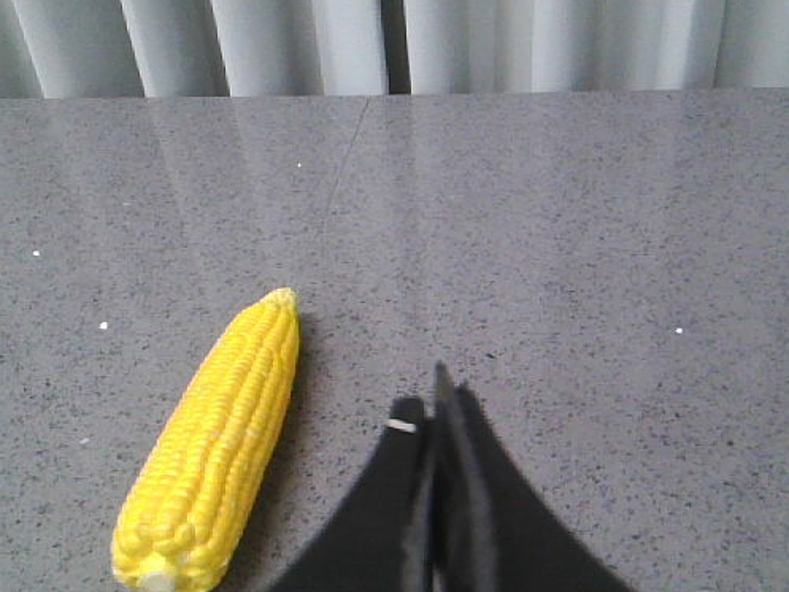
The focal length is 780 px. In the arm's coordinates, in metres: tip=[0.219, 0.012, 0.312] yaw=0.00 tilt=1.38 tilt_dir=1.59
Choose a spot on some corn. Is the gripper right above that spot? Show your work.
Corn: pixel (191, 500)
Where the gripper would land: below the image
Gap right in the image: about -0.107 m
Gap up in the image: about 0.121 m
Image right, in the arm's axes = (cos(yaw), sin(yaw)) = (cos(0.00), sin(0.00)) = (1.000, 0.000)
Image up, in the arm's axes = (-sin(yaw), cos(yaw)) = (0.000, 1.000)
Move = gap right * image right + gap up * image up = -0.107 * (1.000, 0.000) + 0.121 * (0.000, 1.000) = (-0.107, 0.121) m
Target = tip + move = (0.219, 0.012) + (-0.107, 0.121) = (0.112, 0.133) m
Length of the move = sqrt((-0.107)^2 + 0.121^2) = 0.162 m
Lined up (within 0.02 m)? 0.162 >= 0.02, so no
